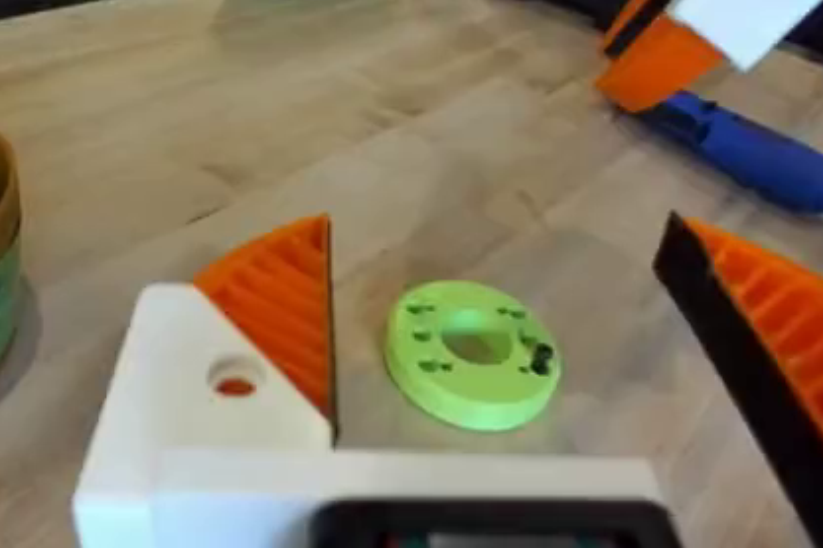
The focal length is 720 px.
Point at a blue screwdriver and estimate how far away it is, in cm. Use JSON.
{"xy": [747, 154], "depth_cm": 56.0}
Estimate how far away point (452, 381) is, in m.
0.344
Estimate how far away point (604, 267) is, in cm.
46.3
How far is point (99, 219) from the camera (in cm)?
43.3
